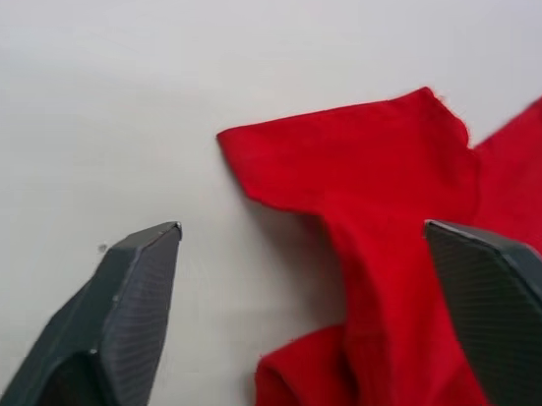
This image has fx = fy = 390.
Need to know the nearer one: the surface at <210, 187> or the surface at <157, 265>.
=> surface at <157, 265>
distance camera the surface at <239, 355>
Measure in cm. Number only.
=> 12.6
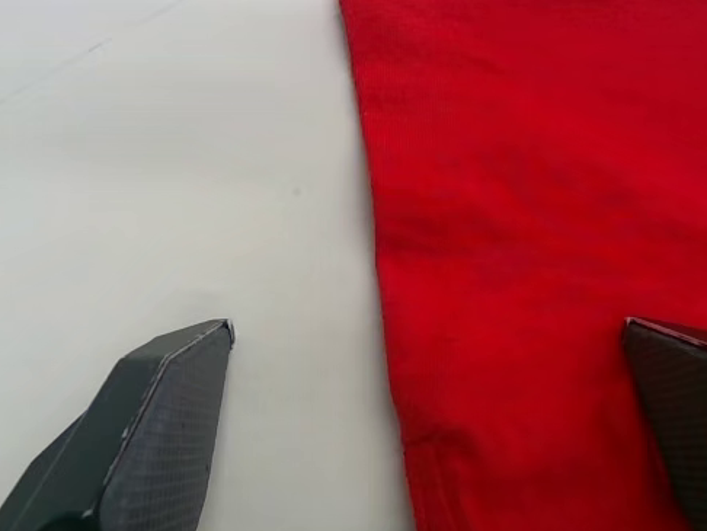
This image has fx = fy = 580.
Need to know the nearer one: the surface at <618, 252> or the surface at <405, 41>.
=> surface at <618, 252>
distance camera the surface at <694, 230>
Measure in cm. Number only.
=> 10.4
